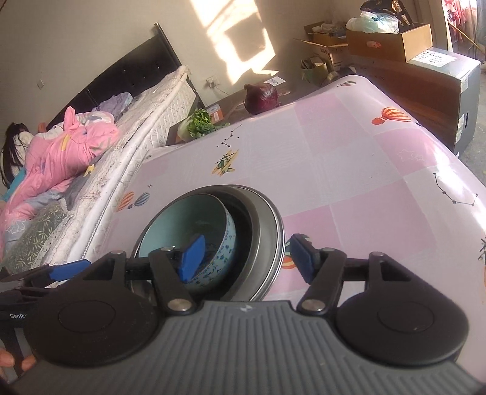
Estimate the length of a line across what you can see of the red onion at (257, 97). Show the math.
Real span: about 9.3 cm
Edge pixels: (244, 99), (278, 96)
Apparent span = sqrt((278 - 244)^2 + (99 - 96)^2) = 34 px
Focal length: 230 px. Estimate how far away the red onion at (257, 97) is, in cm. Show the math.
Distance from the camera = focal length * real span / apparent span = 230 * 9.3 / 34 = 62.9 cm
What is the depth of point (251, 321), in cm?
5.0
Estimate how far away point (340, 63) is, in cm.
131.1
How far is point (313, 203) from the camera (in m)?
0.274
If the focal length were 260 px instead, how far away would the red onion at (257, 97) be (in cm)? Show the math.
Distance from the camera = focal length * real span / apparent span = 260 * 9.3 / 34 = 71.1 cm
